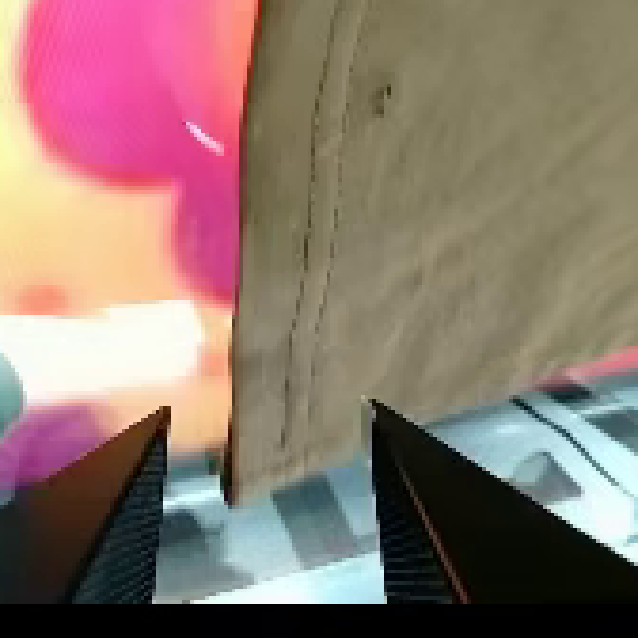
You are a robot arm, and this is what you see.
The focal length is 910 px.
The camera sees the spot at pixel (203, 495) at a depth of 244 mm.
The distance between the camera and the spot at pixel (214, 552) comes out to 254 mm.
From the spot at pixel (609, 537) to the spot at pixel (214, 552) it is 185 mm.
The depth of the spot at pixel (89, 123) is 163 mm.
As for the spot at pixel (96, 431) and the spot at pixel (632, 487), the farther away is the spot at pixel (632, 487).
